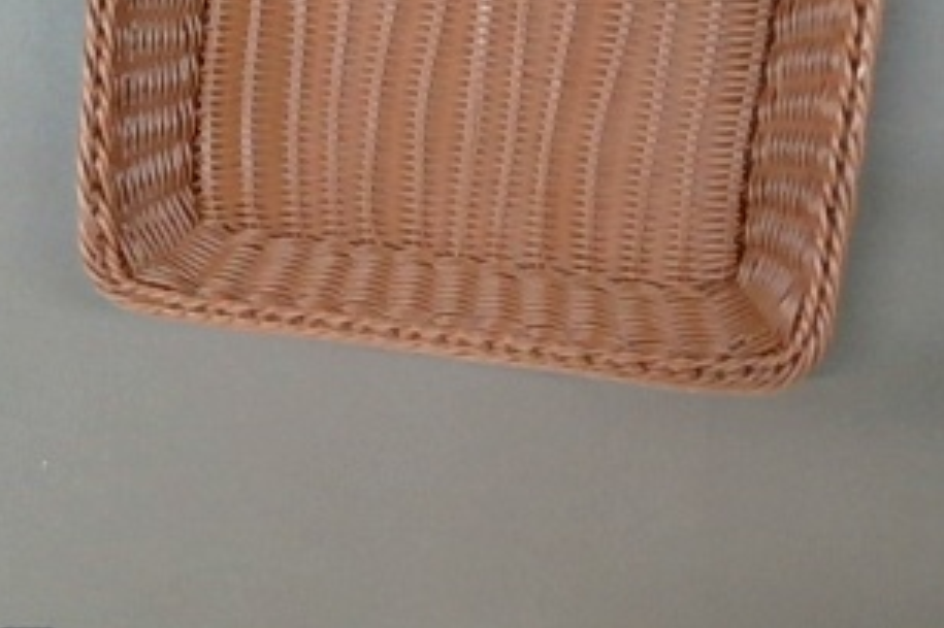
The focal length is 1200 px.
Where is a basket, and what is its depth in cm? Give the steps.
Position in the image: (481, 69)
Edges: (83, 36), (865, 119)
Size in pixels = √((865 - 83)² + (119 - 36)²) = 786 px
Real size ≈ 34.7 cm
Distance = focal length × real size / size in pixels = 1200 × 34.7 / 786 = 53.0 cm
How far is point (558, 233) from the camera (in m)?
0.593
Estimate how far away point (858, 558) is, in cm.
60.6
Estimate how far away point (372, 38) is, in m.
0.585
